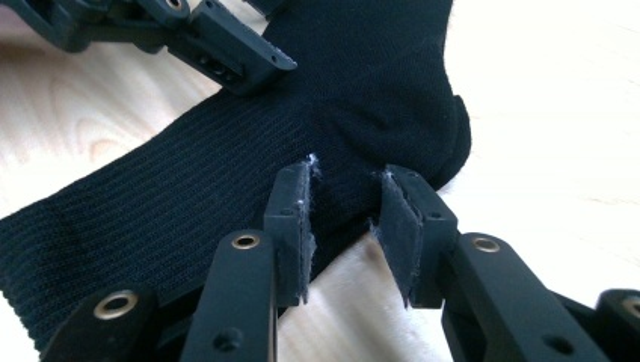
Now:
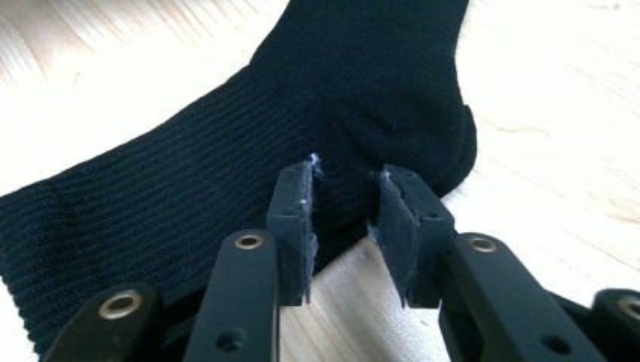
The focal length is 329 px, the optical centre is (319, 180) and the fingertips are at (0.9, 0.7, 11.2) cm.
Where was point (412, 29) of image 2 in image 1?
[400, 22]
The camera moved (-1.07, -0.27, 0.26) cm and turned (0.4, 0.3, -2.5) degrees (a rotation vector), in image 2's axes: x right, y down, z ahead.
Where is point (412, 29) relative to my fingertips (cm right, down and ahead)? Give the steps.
Match in image 1: (400, 22)
Lens distortion: small
With the camera's turn undone = (400, 22) rotated by (-0.4, -0.3, 2.5) degrees = (405, 29)
Disparity in x = 405 - 412 = -7 px, too small to triangulate
Depth by eye ≈ 14.2 cm
Right of the camera = (x - centre x) · depth / focal length = (412 - 319) · 14.2 / 329 = 4.0 cm
Down from the camera = (y - centre y) · depth / focal length = (29 - 180) · 14.2 / 329 = -6.5 cm
Offset = (right, down, depth) - fingertips = (4.0, -6.5, 14.2) - (0.9, 0.7, 11.2) = (3.1, -7.2, 3.0) cm
Would the fingertips close on that exact spot? no
